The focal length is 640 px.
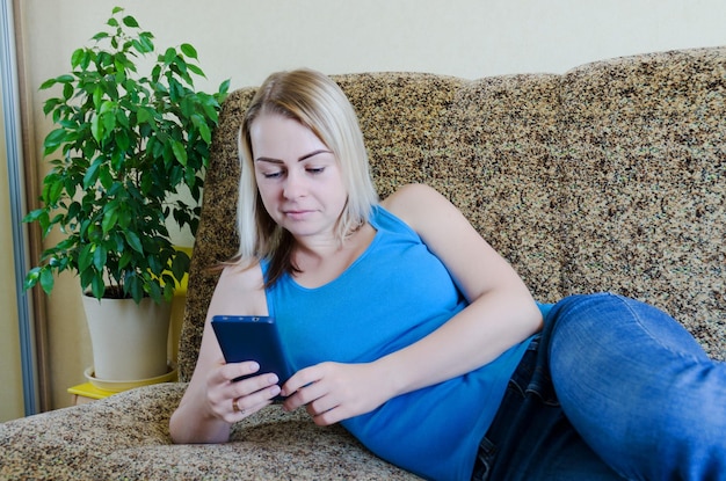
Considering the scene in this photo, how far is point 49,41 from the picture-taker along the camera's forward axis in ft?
7.07

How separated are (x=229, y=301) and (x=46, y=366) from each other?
1.61 meters

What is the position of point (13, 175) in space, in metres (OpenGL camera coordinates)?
(-1.17, 0.22, -2.14)

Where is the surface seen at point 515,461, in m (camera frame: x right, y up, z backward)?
(0.19, -0.28, -0.81)

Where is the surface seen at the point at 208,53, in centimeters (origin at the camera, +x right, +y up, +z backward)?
(-46, 55, -188)

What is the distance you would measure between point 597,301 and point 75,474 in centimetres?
73

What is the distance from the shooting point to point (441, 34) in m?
1.56

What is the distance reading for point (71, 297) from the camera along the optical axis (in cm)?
228

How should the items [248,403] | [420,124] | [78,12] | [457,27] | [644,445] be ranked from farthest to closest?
[78,12] → [457,27] → [420,124] → [248,403] → [644,445]

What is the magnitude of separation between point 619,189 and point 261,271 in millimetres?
631

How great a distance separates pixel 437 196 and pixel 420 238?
80mm

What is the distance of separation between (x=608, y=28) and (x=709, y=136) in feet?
1.52

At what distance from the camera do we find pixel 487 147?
1.21m

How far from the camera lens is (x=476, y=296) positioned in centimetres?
102

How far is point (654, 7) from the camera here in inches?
52.6

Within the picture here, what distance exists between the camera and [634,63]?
1.10 metres

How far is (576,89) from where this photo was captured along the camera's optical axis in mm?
1146

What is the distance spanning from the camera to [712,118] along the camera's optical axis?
40.2 inches

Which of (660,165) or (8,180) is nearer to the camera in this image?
(660,165)

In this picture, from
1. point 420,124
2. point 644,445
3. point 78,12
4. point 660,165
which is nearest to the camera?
point 644,445

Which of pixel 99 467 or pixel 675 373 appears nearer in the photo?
pixel 675 373

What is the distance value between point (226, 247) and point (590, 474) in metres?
0.92

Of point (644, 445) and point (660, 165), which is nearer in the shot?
point (644, 445)
